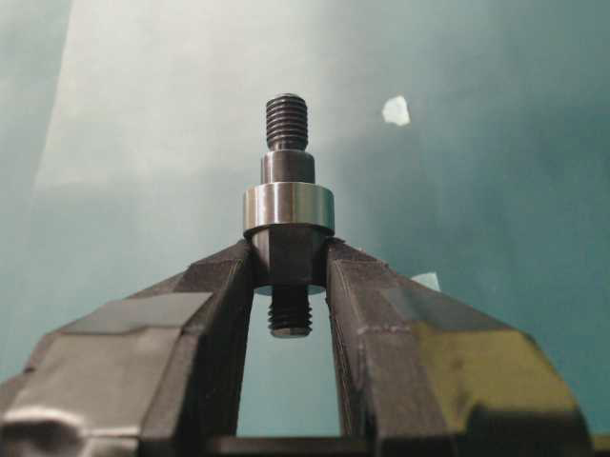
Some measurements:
<question>Check whether the washer at pixel (288, 208) lies at a greater depth than point (393, 83).</question>
<answer>no</answer>
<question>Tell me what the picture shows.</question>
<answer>Two dark gripper fingers hold a metal piece with threaded ends and a shiny round collar above a blue-green surface.</answer>
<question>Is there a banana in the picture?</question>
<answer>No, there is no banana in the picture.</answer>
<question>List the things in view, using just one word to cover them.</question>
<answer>Hardware</answer>
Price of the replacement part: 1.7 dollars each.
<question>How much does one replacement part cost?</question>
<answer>1.7 dollars</answer>
<question>Kindly provide the distance between point (200, 32) and the washer at pixel (288, 208). Give it in cm.</question>
<answer>around 21.9 cm</answer>
